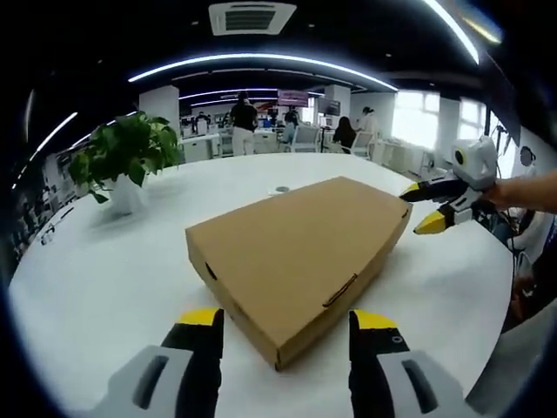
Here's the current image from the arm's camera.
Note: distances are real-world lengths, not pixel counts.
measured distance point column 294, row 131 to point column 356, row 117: 3.89 m
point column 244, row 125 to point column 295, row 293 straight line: 2.77 m
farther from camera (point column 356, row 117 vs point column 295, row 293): point column 356, row 117
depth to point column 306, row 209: 0.21 m
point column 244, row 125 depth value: 2.34 m
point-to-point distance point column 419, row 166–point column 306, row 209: 4.74 m
